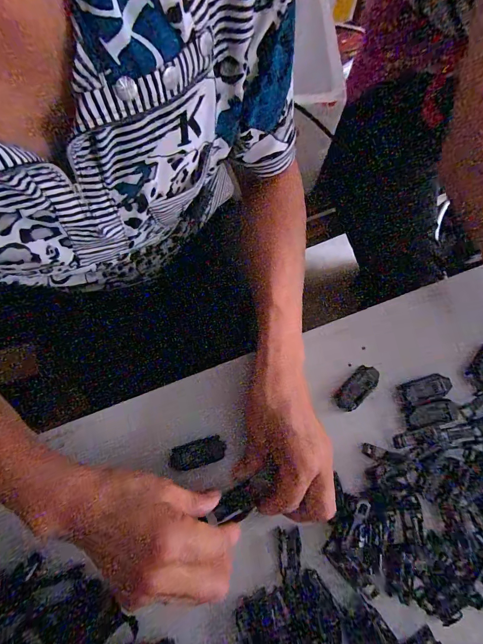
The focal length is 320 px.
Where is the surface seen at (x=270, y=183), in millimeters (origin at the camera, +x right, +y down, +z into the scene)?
(27, -134, 304)

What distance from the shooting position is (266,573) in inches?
11.10

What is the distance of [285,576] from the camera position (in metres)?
0.280

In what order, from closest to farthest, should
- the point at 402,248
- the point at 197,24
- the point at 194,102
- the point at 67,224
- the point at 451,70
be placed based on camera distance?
the point at 197,24 → the point at 194,102 → the point at 67,224 → the point at 451,70 → the point at 402,248

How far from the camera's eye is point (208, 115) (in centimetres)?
23.2

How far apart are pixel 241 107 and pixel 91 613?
422 mm

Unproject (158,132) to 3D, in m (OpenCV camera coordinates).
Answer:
(-0.055, -0.126, 0.210)

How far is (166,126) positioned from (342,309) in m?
0.517

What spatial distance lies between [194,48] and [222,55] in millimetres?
33

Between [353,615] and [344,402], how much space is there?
0.570 ft

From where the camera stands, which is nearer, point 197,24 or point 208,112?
point 197,24

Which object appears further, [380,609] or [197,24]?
[380,609]

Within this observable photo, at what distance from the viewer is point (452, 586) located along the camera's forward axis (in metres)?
0.273

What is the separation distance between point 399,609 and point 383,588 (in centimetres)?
2.0

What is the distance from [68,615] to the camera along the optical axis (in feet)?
0.862

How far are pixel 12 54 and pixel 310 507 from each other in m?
0.334

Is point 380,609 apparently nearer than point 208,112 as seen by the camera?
No

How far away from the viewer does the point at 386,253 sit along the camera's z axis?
57.1 centimetres

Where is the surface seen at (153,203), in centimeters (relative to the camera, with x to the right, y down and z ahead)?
(-7.0, -9.5, 25.1)

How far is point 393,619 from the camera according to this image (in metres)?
0.266

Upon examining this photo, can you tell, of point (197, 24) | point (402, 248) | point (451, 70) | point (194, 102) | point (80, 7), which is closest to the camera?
point (80, 7)

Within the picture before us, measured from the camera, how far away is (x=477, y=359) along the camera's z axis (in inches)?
12.70

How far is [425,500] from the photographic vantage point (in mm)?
288
